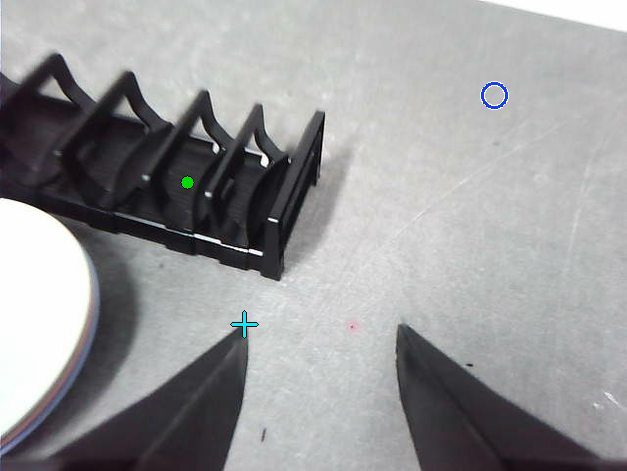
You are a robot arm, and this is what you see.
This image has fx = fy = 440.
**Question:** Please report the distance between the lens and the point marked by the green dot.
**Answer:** approx. 397 mm

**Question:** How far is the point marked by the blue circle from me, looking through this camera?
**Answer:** approx. 509 mm

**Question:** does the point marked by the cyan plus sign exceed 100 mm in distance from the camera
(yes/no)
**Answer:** yes

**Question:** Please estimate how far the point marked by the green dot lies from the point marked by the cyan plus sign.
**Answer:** approx. 146 mm

